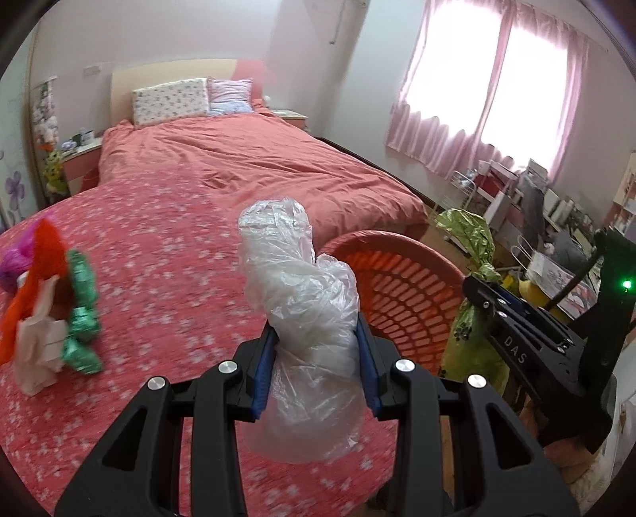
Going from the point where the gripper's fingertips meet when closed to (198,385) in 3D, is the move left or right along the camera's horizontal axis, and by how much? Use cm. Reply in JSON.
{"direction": "left", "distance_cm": 3.7}

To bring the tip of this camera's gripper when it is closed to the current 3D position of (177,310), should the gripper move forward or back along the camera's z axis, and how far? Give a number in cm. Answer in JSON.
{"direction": "forward", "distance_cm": 7.2}

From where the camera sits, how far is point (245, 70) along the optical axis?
5.821ft

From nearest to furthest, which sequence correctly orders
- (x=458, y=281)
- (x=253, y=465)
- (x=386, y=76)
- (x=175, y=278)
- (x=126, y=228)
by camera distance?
(x=253, y=465) < (x=175, y=278) < (x=126, y=228) < (x=458, y=281) < (x=386, y=76)

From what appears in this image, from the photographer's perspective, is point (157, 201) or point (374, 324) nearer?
point (157, 201)

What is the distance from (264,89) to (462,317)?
278.3 cm

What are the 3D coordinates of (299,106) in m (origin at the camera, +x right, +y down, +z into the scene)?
(-0.206, -1.848, 2.525)

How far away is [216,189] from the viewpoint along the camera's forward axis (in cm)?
83.8

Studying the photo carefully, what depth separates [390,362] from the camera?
8.1 centimetres

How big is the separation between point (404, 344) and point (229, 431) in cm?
47.7

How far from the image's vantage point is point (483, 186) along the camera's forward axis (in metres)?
1.500

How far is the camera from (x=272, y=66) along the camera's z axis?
6.419ft

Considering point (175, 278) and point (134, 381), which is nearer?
point (134, 381)

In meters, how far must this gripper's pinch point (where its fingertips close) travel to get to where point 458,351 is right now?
0.120

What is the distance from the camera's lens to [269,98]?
7.174ft

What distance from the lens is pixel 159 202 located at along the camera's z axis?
12.45 inches

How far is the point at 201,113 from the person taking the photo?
162.3 cm

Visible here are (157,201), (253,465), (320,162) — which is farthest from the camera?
(320,162)

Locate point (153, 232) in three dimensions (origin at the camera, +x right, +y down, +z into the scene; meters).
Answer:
(-0.213, -0.036, 0.267)

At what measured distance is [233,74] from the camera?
5.630 ft

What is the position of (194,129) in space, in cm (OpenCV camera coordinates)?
(-85.3, -91.4, 138.8)

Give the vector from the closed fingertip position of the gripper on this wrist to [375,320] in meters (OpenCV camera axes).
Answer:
(0.124, 0.092, 0.371)

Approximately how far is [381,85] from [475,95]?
42.92 inches

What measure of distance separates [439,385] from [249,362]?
0.067 meters

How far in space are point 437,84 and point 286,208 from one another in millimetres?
2591

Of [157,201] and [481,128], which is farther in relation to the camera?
[481,128]

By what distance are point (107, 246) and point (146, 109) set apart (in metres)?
1.913
